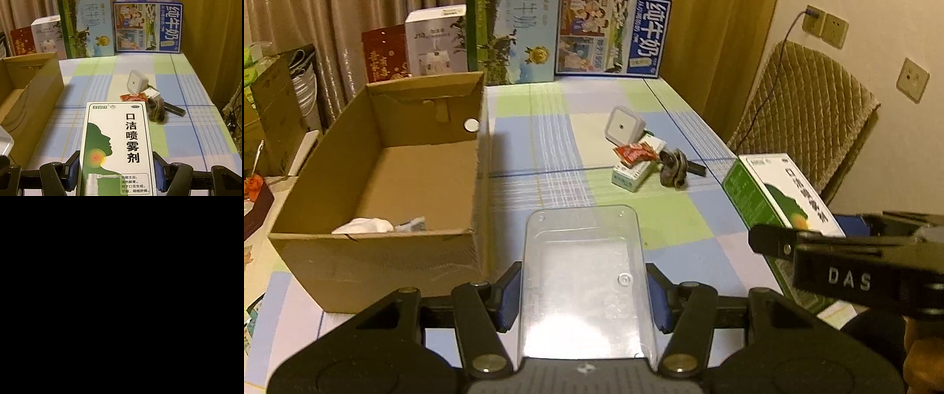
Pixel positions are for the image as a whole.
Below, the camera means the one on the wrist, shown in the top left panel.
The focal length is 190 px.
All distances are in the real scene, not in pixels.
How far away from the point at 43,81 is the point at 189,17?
2.333 ft

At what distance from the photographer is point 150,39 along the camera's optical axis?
776 millimetres

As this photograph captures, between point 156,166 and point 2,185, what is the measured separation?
3.54 inches

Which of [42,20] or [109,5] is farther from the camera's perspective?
[42,20]

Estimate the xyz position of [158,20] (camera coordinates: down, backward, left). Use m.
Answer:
(-0.322, -0.723, -0.153)

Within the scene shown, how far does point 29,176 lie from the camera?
80 millimetres

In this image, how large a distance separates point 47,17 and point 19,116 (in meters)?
0.565

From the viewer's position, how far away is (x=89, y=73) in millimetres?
683

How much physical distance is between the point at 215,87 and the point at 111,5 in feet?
2.466

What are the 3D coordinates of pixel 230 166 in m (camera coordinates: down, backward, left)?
(0.143, -0.335, -0.236)

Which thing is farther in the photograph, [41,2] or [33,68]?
[41,2]

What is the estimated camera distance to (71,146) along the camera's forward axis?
16.08 inches

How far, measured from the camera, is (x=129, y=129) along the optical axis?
0.141 meters

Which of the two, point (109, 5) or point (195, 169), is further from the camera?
point (109, 5)

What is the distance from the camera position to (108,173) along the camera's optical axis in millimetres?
113

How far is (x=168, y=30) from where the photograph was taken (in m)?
0.741

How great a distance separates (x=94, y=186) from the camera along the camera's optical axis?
10.6 centimetres
